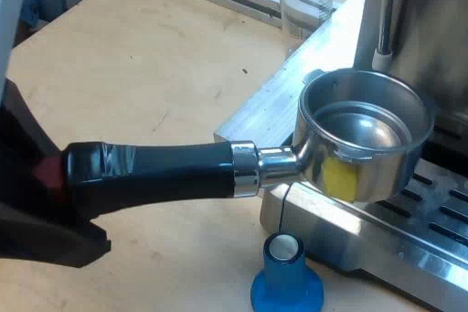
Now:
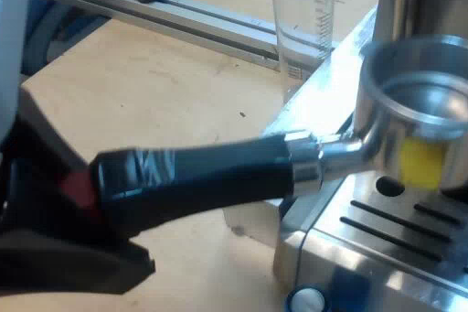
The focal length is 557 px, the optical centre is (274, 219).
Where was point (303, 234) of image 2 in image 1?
[286, 187]
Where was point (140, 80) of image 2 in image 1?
[150, 32]
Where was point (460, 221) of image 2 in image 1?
[431, 182]
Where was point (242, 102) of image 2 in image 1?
[245, 58]
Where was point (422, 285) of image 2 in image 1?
[389, 237]
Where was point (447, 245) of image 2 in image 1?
[417, 203]
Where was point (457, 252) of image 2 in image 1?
[425, 210]
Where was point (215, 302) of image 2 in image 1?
[207, 245]
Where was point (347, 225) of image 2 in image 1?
hidden
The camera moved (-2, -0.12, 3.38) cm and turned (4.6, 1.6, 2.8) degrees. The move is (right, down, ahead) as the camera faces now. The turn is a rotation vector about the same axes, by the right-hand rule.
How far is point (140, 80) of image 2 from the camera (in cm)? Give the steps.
Match in image 1: (150, 32)
Lens distortion: small
Corrected for the turn = (150, 32) rotated by (-4.6, -1.6, -2.8) degrees = (129, 86)
Shift in x = 129 - 140 = -11 px
Pixels from centre = 129 - 274 = -145 px
Depth = (focal length · move right - pixels from centre · move ahead) / shift = (557 · (-2) - (-145) · 3.38) / (-11) = (-1114 - (-490.1)) / (-11) = -623.9 / (-11) = 56.7 cm
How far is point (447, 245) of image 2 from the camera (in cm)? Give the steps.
Match in image 1: (417, 203)
Lens distortion: small
Corrected for the turn = (417, 203) rotated by (-4.6, -1.6, -2.8) degrees = (401, 241)
Shift in x = 401 - 447 = -46 px
Pixels from centre = 401 - 274 = 127 px
Depth = (focal length · move right - pixels from centre · move ahead) / shift = (557 · (-2) - 127 · 3.38) / (-46) = (-1114 - 429.26) / (-46) = -1543.26 / (-46) = 33.5 cm
